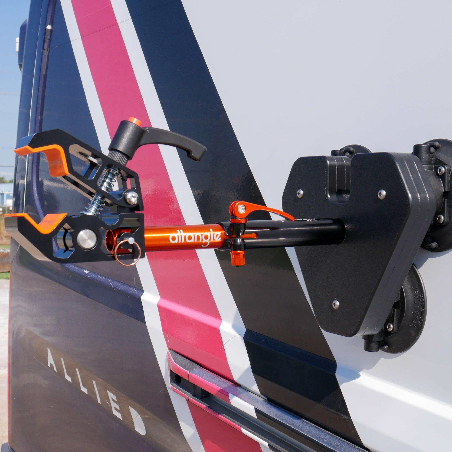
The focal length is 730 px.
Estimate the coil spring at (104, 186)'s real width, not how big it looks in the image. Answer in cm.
1.8 centimeters
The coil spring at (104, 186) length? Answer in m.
0.067 meters
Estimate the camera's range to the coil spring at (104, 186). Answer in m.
0.883 meters
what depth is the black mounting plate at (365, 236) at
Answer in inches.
35.2 inches
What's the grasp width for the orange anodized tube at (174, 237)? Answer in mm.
30 millimeters
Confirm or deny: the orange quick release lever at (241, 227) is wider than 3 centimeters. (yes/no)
yes
